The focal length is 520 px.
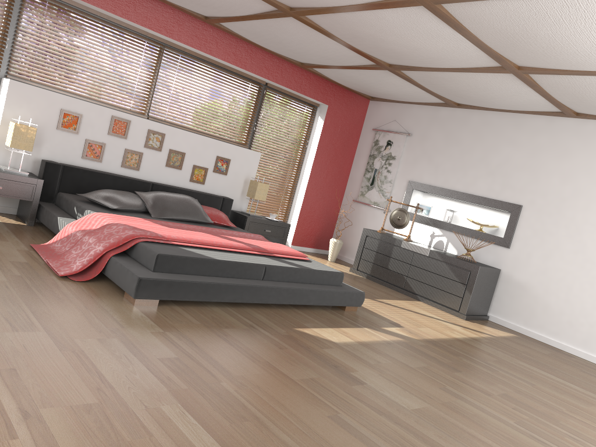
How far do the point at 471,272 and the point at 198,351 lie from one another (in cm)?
377

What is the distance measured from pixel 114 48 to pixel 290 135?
2615 mm

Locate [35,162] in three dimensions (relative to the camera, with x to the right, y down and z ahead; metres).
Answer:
(-2.47, -0.58, 4.85)

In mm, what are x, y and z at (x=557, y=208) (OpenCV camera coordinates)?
(2810, -167, 5594)

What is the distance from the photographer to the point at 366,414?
8.16 ft

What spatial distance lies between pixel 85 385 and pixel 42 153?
3485mm

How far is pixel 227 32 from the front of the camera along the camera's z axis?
18.7 ft

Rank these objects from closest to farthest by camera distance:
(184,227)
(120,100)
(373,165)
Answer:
(184,227), (120,100), (373,165)

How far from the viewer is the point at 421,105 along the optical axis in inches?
278

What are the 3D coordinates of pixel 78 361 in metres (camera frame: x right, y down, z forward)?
(-0.95, 0.60, 2.25)

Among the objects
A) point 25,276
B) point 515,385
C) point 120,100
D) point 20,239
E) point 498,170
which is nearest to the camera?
point 25,276

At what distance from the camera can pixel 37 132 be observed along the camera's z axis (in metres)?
4.81

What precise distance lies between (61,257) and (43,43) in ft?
8.31

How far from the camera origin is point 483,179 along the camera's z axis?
625 cm

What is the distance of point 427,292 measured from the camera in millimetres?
5967

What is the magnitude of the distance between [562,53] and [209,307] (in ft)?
9.89

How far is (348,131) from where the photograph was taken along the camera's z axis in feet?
24.9

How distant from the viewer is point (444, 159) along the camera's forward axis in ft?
21.9

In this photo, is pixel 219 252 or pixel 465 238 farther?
pixel 465 238

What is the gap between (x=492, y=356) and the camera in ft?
14.1

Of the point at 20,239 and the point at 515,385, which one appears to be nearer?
the point at 515,385

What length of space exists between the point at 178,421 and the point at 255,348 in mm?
1039

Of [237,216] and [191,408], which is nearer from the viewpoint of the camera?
[191,408]
